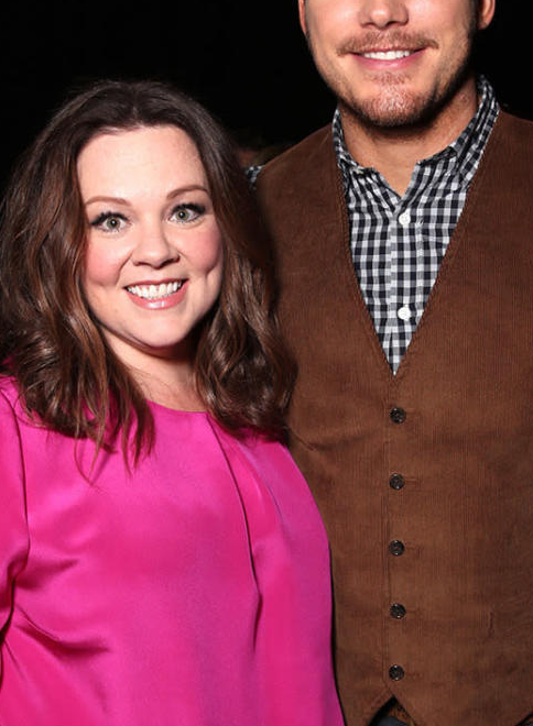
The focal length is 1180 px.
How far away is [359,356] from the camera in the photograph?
4.85 feet

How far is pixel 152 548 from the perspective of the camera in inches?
49.3

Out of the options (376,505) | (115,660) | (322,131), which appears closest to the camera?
(115,660)

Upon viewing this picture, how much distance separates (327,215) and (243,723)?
68cm

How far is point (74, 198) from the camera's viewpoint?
1.32m

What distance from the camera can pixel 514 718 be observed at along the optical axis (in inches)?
56.6

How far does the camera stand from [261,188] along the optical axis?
173cm

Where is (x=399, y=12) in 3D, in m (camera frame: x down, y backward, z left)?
(-0.42, -1.47, -0.16)

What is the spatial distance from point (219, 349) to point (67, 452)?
10.9 inches

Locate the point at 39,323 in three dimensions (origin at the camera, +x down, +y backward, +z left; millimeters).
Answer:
(-42, -1324, 251)

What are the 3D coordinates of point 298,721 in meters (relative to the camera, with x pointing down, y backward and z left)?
(0.42, -1.36, -0.04)

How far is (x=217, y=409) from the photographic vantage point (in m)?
1.44

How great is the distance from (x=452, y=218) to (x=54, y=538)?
2.18 ft

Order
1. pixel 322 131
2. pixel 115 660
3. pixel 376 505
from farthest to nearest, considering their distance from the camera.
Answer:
pixel 322 131 → pixel 376 505 → pixel 115 660

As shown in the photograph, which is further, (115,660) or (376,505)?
(376,505)

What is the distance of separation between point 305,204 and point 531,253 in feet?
1.09

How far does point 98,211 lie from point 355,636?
62cm

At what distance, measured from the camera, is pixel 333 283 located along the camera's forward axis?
5.05 feet

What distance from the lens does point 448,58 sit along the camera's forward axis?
59.3 inches

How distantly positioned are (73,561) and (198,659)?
18cm

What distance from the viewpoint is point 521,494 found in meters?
1.44

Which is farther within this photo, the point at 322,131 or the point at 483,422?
the point at 322,131

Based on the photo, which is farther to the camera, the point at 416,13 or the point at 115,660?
the point at 416,13
